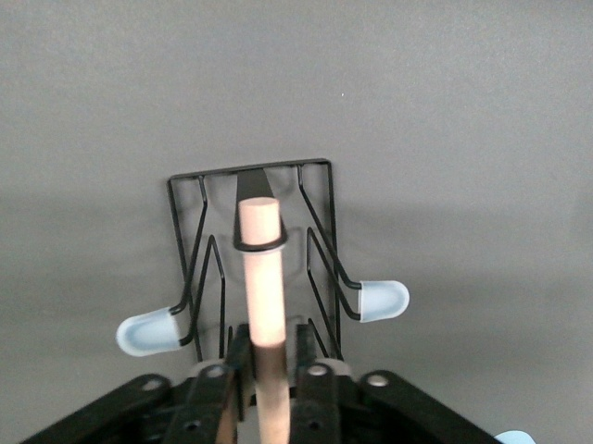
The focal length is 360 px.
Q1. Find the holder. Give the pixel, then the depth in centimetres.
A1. <250, 250>, 11.9 cm

